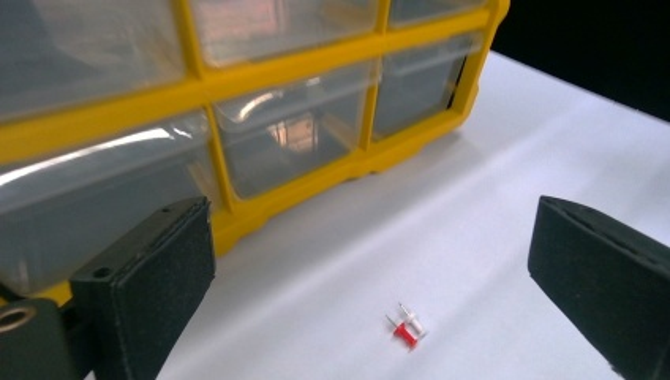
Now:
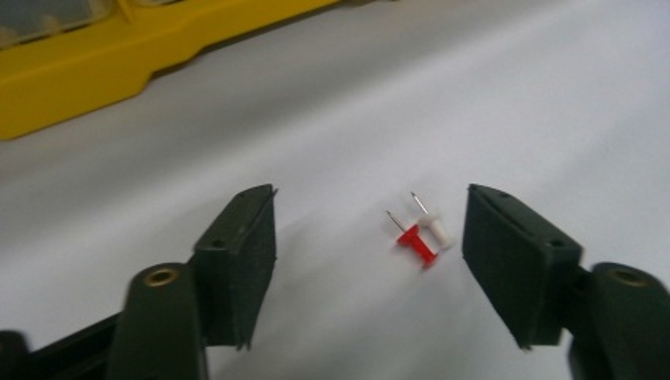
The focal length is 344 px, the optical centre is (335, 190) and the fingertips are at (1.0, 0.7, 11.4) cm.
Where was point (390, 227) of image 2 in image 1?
[388, 325]
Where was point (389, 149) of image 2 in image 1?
[383, 275]
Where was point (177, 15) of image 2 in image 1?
[256, 206]
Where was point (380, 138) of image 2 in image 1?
[376, 268]
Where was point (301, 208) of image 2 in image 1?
[333, 318]
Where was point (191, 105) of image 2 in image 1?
[262, 255]
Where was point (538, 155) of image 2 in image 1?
[473, 272]
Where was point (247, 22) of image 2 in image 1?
[293, 201]
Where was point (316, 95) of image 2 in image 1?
[334, 243]
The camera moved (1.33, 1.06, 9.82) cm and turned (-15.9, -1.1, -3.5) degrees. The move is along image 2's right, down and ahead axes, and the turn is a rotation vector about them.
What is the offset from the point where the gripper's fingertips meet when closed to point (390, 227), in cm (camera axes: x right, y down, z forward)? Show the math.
Match in image 1: (388, 325)
Lens distortion: small
Corrected for the turn = (388, 325) rotated by (15.9, 1.1, 3.5) degrees = (386, 226)
Disparity in x = 386 − 390 = -4 px, too small to triangulate
Depth ≈ 12.2 cm
Right of the camera = (x − centre x) × depth / focal length = (390 − 335) × 12.2 / 344 = 2.0 cm
Down from the camera = (y − centre y) × depth / focal length = (227 − 190) × 12.2 / 344 = 1.3 cm
Offset = (right, down, depth) − fingertips = (2.0, 1.3, 12.2) − (1.0, 0.7, 11.4) = (1.0, 0.6, 0.8) cm
Between the fingers? maybe
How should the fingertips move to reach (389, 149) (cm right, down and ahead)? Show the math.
Match in image 1: (383, 275)
Lens distortion: small
Corrected for the turn = (383, 275) rotated by (15.9, 1.1, 3.5) degrees = (386, 181)
Disparity in y = 181 − 149 = 32 px
Pixels from centre = 181 − 190 = -9 px
Depth = (focal length × move down − pixels from centre × move ahead) / disparity = (344 × 1.06 − (-9) × 9.82) / 32 = (364.64 − (-88.38)) / 32 = 453.02 / 32 = 14.2 cm
Right of the camera = (x − centre x) × depth / focal length = (389 − 335) × 14.2 / 344 = 2.2 cm
Down from the camera = (y − centre y) × depth / focal length = (149 − 190) × 14.2 / 344 = -1.7 cm
Offset = (right, down, depth) − fingertips = (2.2, -1.7, 14.2) − (1.0, 0.7, 11.4) = (1.2, -2.4, 2.8) cm
Between the fingers? no
